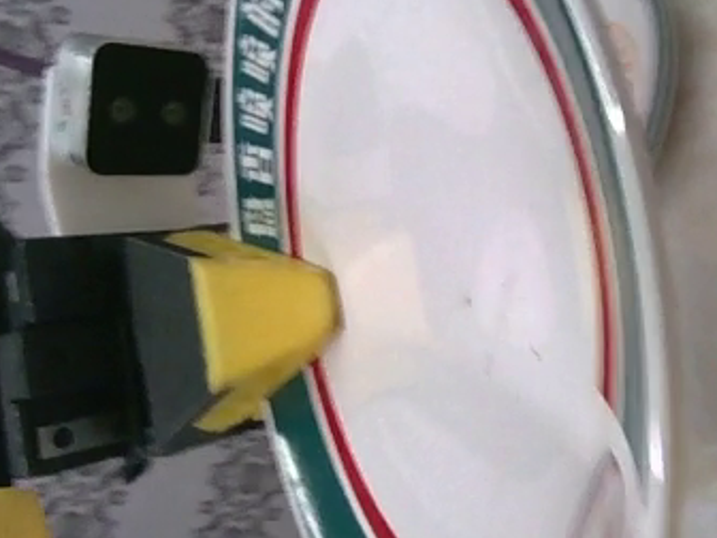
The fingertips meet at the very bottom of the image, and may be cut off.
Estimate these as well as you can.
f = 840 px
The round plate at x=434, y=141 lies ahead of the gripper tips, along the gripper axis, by 8.1 centimeters.
